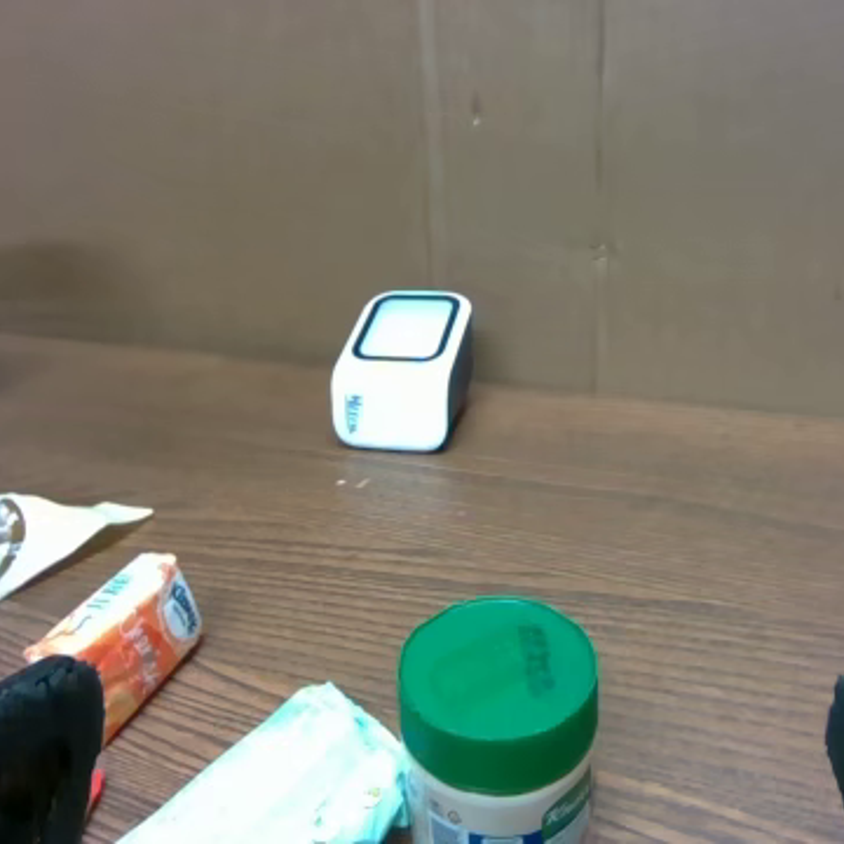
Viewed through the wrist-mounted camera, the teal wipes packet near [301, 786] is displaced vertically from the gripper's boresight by 15.8 centimetres down.
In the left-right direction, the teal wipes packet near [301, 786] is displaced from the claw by 6.0 centimetres to the left.
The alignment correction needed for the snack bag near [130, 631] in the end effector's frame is 15.0 centimetres to the left and 15.2 centimetres down.
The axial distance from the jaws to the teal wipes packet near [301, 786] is 11.6 centimetres.
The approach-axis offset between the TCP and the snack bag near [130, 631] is 19.1 centimetres.
